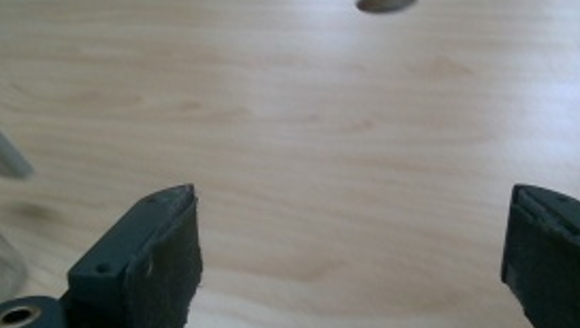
<question>Looking at this photo, would you say the spot at (124, 271) is nearer to the camera than the spot at (329, 269)? Yes or no?</question>
<answer>Yes.</answer>
<question>I'd like the distance from the camera to the spot at (30, 3). Report lengths in inches. A rough figure will do.</question>
<answer>~22in.</answer>
<question>What is the distance between the camera and the spot at (99, 209)? Report lengths in inches. A rough figure will do.</question>
<answer>~10in.</answer>
<question>Nearer to camera: the spot at (480, 99), or the spot at (173, 103)?</question>
<answer>The spot at (480, 99).</answer>
<question>Please report the distance between the lens and the spot at (372, 277). Report lengths in inches. A rough figure will do.</question>
<answer>~7in.</answer>
<question>Next, the distance between the spot at (372, 277) and the spot at (173, 103). Report lengths in inches. A rough figure will do.</question>
<answer>~8in.</answer>
<question>Can you estimate how far the spot at (124, 271) is from the spot at (480, 99)? Report lengths in inches. A rough figure will do.</question>
<answer>~9in.</answer>
